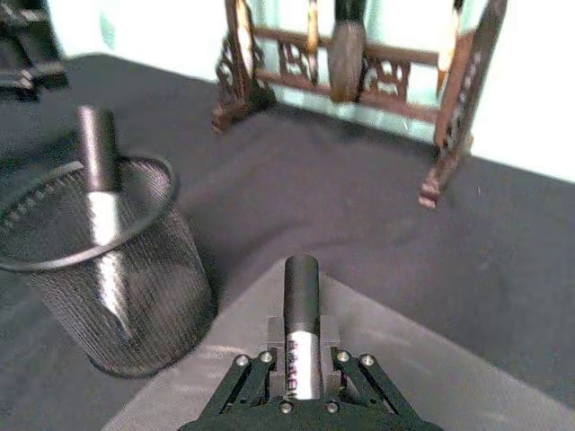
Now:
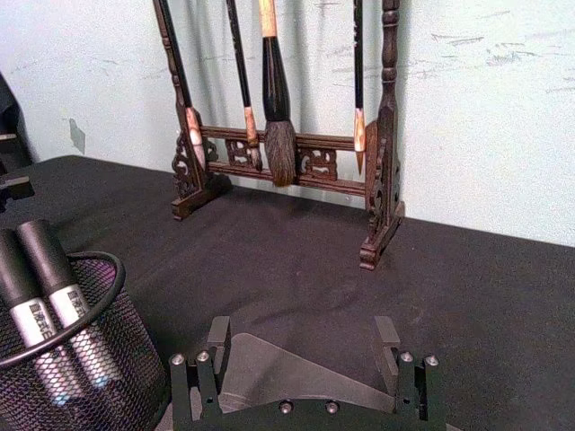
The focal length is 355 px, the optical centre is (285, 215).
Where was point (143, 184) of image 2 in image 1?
[178, 90]
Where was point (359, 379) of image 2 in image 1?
[417, 321]
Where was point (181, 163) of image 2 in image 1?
[224, 68]
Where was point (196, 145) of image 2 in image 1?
[244, 47]
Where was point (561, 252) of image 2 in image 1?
out of view
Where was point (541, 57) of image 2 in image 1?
out of view
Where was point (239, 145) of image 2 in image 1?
[294, 51]
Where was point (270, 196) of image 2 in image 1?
[318, 116]
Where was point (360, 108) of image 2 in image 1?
[459, 12]
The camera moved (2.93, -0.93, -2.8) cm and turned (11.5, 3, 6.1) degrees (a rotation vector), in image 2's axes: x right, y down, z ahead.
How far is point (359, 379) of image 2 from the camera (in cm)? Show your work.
In image 1: (417, 321)
Lens distortion: small
Without the rotation = (417, 321) rotated by (-11.5, -3, -6.1) degrees = (421, 386)
Shift in x = 421 - 359 = 62 px
Pixels from centre = 421 - 285 = 136 px
Depth = (focal length × move right - pixels from centre × move ahead) / shift = (355 × 2.93 - 136 × (-2.8)) / 62 = (1040.15 - (-380.8)) / 62 = 1420.95 / 62 = 22.9 cm
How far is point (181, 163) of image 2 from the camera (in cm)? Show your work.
In image 1: (224, 68)
Lens distortion: small
Without the rotation = (224, 68) rotated by (-11.5, -3, -6.1) degrees = (198, 153)
Shift in x = 198 - 181 = 17 px
Pixels from centre = 198 - 285 = -87 px
Depth = (focal length × move right - pixels from centre × move ahead) / shift = (355 × 2.93 - (-87) × (-2.8)) / 17 = (1040.15 - 243.6) / 17 = 796.55 / 17 = 46.9 cm
